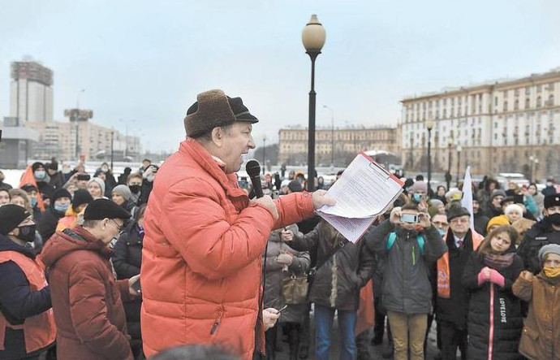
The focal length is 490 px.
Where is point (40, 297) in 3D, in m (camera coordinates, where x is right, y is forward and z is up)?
(-1.73, 3.58, -0.85)

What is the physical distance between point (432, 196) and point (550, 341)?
503 inches

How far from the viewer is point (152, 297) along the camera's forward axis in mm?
2227

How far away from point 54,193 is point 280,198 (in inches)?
237

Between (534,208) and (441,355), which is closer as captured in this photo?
(441,355)

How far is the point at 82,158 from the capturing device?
53.5ft

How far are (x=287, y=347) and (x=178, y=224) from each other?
531 centimetres

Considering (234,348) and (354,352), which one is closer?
(234,348)

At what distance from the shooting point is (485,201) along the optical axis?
12539 mm

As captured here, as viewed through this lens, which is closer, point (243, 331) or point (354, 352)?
point (243, 331)

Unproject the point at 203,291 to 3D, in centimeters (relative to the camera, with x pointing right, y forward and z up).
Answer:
(-33, 215, -48)

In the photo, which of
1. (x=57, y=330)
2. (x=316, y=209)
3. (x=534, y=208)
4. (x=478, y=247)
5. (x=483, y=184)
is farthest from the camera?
(x=483, y=184)

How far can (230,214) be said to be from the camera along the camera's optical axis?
2225 mm

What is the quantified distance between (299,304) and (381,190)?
372 cm

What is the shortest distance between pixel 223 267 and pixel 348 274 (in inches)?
154

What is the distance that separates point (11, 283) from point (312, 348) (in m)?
4.44

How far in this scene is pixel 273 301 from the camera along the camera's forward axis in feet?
19.4

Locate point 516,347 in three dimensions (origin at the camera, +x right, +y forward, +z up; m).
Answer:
(2.40, 5.00, -1.70)

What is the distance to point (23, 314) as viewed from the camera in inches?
139

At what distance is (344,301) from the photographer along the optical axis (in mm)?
5633

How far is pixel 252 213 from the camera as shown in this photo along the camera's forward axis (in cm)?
222

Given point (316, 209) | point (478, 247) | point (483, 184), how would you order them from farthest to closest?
point (483, 184)
point (478, 247)
point (316, 209)

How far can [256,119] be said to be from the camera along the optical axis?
2.43m
